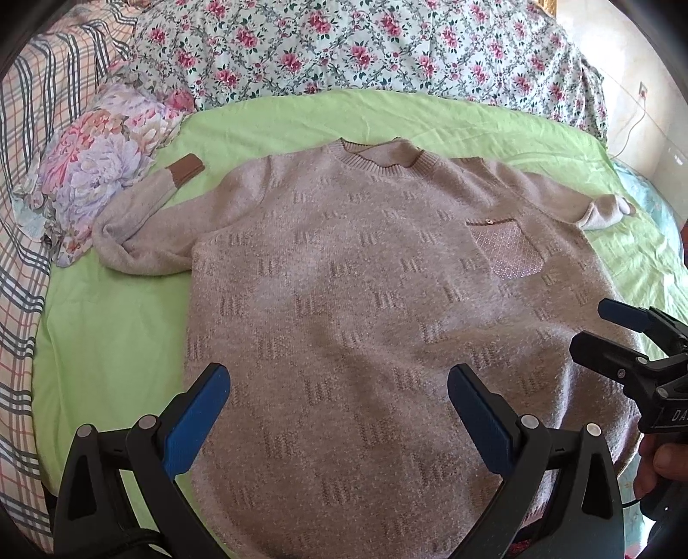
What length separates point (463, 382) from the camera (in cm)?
9.3

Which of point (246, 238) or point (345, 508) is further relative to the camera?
point (246, 238)

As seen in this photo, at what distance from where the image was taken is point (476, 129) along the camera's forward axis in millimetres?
449

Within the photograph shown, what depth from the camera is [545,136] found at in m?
0.462

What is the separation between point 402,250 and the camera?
0.895 ft

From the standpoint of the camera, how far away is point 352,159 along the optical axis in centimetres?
36.3

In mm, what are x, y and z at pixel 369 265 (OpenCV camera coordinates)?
(28, -23, 259)

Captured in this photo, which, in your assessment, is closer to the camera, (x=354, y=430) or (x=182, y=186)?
(x=354, y=430)

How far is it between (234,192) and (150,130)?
31.9cm

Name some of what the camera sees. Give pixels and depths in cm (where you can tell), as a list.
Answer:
- green sheet (108, 344)
- floral pillow (99, 172)
- sweater (366, 301): 23.7 cm

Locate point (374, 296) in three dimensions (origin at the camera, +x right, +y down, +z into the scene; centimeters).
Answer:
(3.1, 0.6, 24.0)

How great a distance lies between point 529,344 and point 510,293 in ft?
0.232

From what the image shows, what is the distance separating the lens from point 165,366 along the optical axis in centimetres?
22.1

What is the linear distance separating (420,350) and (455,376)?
10.9 cm

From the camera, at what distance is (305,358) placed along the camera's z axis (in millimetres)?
202

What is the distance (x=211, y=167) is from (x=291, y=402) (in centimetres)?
39.1

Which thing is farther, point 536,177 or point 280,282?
point 536,177

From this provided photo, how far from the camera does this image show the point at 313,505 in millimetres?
135
